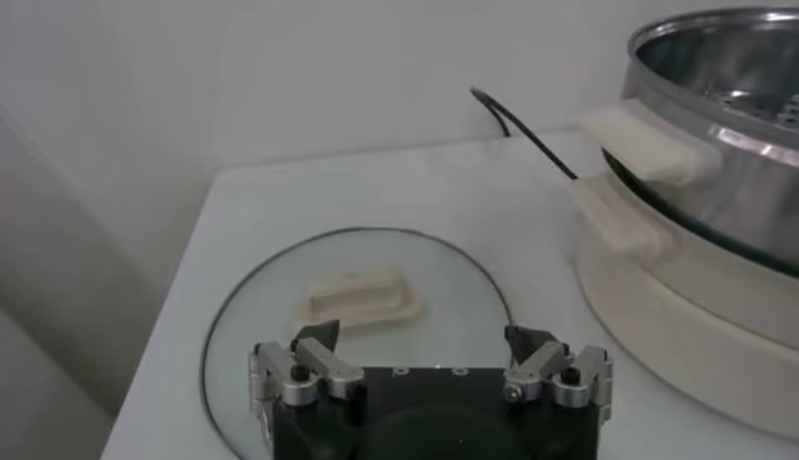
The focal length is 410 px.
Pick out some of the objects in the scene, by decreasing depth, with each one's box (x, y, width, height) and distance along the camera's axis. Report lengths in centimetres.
- black power cord: [471, 86, 107, 94], 48.3 cm
- metal steamer pot: [605, 8, 194, 268], 37.5 cm
- glass pot lid: [200, 228, 311, 232], 37.4 cm

